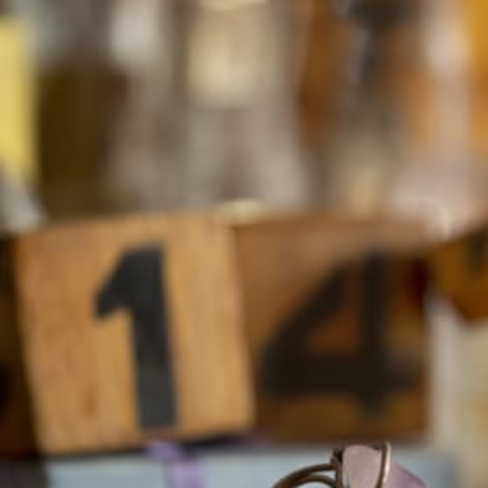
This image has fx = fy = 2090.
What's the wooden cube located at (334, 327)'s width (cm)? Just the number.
4.4
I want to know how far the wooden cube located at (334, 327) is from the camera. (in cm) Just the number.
51.6
